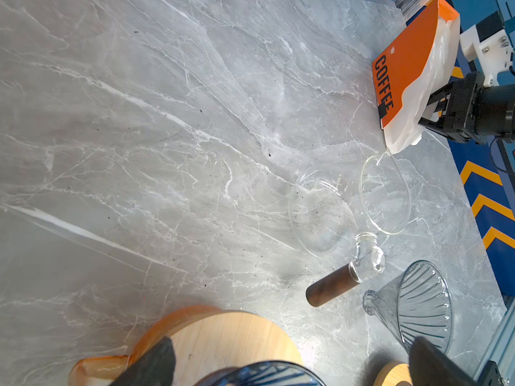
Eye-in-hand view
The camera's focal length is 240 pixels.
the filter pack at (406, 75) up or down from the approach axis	up
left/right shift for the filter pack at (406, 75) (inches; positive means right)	7.4
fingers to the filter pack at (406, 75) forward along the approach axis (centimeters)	37.8
